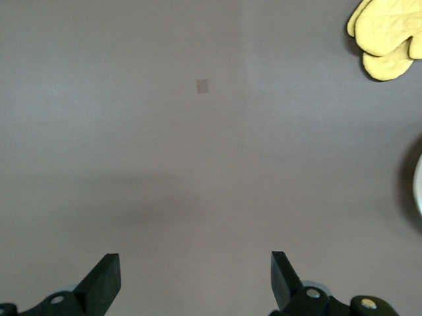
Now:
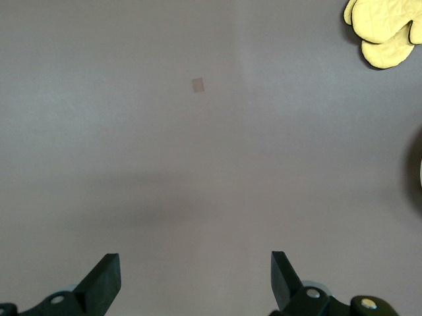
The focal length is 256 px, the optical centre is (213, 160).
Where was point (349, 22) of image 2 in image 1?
[352, 34]
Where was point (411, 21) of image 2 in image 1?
[411, 37]
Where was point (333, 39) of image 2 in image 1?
[336, 49]
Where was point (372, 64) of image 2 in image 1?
[372, 76]
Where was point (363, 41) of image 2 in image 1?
[364, 53]
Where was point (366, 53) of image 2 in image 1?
[366, 65]
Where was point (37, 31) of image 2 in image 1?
[45, 24]
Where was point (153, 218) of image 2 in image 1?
[151, 215]
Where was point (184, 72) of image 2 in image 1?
[190, 73]
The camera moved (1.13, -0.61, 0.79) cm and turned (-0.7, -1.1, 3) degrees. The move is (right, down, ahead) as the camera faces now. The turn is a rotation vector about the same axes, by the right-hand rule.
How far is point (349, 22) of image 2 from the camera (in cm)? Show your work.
Match in image 1: (352, 34)
Lens distortion: small
With the camera's turn undone = (352, 34) rotated by (0.7, 1.1, -3) degrees = (352, 21)
Shift in x = 352 − 349 = 3 px, too small to triangulate
Depth ≈ 51.4 cm
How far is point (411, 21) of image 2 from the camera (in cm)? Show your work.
Match in image 1: (411, 37)
Lens distortion: small
With the camera's turn undone = (411, 37) rotated by (0.7, 1.1, -3) degrees = (413, 21)
Shift in x = 413 − 411 = 2 px, too small to triangulate
Depth ≈ 50.0 cm
